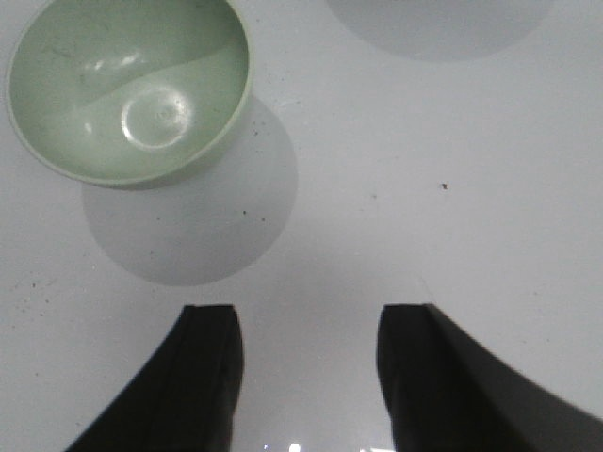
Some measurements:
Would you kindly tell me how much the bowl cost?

Sorry, the photo can't show that.

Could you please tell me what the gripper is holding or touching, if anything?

The gripper doesn't appear to be holding or touching anything.

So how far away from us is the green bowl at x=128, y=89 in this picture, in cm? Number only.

31.7

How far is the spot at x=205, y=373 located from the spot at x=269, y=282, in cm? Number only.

18.7

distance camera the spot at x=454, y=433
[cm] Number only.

7.7

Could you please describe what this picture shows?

A pale green bowl sits near the upper left of a light, speckled surface, with two dark, blurry gripper fingers at the bottom and part of a greyish rounded shape at the top edge.

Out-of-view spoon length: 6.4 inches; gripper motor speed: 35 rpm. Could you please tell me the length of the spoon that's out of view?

The out-of-view spoon is 6.4 inches long.

